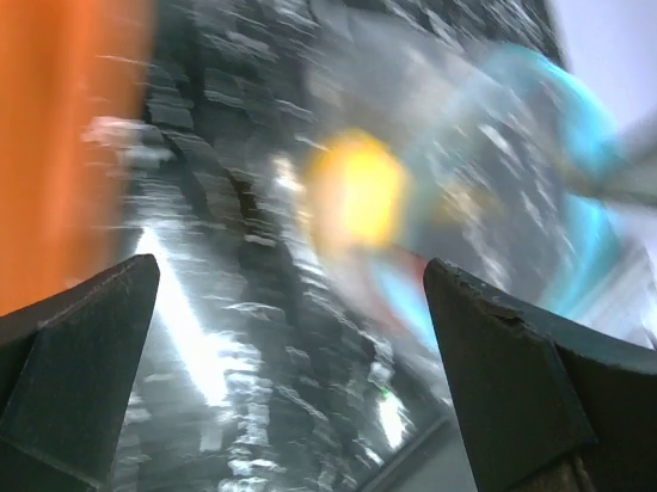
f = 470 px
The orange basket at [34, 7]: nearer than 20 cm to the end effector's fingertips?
No
